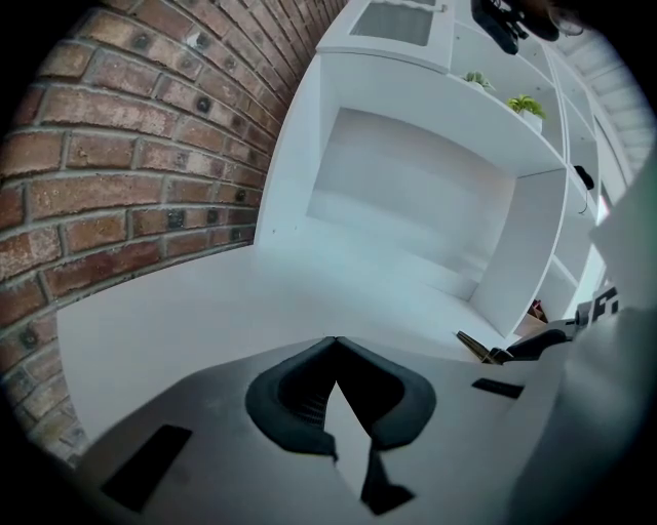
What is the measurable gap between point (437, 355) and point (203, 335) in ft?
0.899

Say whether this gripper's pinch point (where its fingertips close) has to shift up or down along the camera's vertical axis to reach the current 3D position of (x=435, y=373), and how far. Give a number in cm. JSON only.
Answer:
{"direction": "down", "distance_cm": 7.8}

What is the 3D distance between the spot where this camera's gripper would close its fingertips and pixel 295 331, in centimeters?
6.7

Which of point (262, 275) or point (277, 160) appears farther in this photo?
point (277, 160)

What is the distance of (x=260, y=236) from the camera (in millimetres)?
331

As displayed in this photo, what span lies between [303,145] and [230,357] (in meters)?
0.437

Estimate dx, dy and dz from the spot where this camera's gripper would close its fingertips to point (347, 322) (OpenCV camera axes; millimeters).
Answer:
(13, 25, 83)

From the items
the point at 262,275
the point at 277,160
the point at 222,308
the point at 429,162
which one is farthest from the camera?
the point at 429,162

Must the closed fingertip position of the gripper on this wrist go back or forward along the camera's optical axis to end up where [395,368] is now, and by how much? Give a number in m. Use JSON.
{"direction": "back", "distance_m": 0.045}

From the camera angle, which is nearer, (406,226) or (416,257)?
(416,257)

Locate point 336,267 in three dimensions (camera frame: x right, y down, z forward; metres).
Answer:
(0.011, 0.012, 0.369)

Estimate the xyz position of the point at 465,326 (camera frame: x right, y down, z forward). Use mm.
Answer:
(299, 144, 268)

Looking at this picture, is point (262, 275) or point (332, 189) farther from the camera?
point (332, 189)

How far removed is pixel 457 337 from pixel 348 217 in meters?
0.504

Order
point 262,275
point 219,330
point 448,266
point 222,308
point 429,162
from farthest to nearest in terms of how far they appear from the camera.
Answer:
point 448,266 > point 429,162 > point 262,275 > point 222,308 > point 219,330

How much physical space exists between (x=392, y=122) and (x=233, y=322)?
74.0cm

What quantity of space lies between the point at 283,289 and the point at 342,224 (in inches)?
17.17

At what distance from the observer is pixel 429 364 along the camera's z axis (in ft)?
0.488

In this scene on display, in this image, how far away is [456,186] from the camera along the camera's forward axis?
0.456 metres

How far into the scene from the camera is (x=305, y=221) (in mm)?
525

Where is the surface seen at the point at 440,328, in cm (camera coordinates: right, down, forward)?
(20.0, 12.2, 23.7)

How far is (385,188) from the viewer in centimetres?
52.5

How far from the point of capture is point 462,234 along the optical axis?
1.627 ft

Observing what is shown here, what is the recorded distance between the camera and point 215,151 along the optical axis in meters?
0.247

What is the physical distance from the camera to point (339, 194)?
567 millimetres

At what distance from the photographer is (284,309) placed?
0.594 feet

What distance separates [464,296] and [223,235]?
0.808 meters
